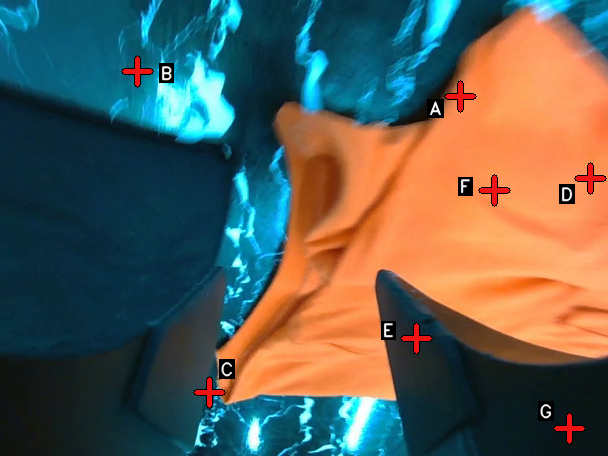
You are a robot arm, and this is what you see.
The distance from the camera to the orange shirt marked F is 20.8 cm.
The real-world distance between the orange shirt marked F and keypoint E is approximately 14.2 cm.
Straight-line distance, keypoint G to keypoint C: 27.1 cm.
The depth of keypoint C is 27.7 cm.
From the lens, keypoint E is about 10.1 cm away.
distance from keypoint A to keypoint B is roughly 16.5 cm
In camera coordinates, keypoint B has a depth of 17.9 cm.
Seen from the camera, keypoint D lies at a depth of 22.4 cm.
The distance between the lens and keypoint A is 19.4 cm.
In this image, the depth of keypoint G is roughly 4.8 cm.
